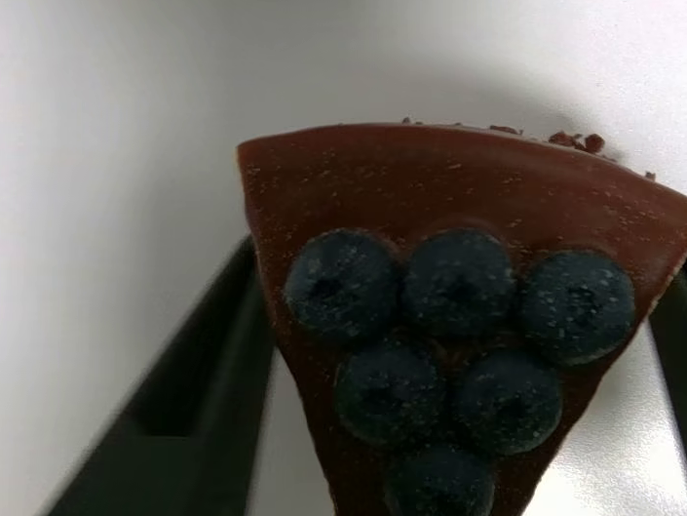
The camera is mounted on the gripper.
Please tell me the depth of point [447, 462] as seen from the camera. Use cm. Answer in JSON.

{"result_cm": 8.5}

Check whether the distance from the camera to point [294, 160] exceeds 20 cm. Answer in JSON.

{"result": false}

Distance between point [167, 19] and the cake slice @ [459, 209] please
Use cm. Answer in JSON.

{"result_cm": 9.7}

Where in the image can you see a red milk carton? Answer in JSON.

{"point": null}

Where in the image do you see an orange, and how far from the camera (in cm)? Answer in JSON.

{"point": null, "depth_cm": null}

